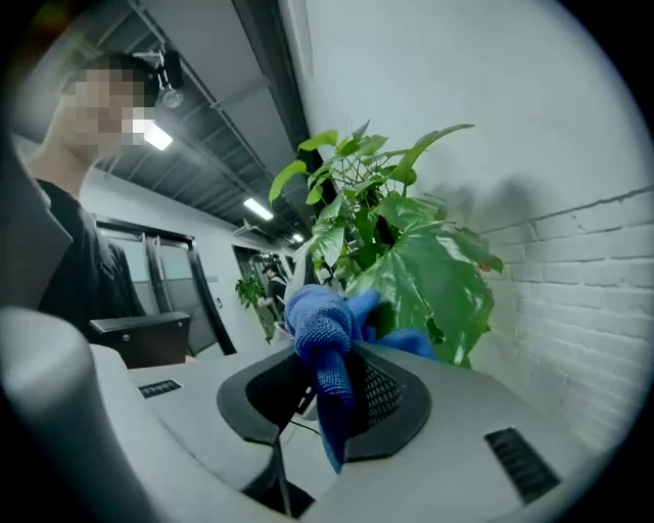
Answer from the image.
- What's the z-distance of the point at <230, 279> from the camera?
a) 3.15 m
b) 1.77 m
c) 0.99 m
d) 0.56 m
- a)
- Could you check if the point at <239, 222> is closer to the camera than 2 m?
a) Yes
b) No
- b)
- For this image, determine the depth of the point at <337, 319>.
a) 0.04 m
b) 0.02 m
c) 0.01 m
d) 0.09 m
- d)
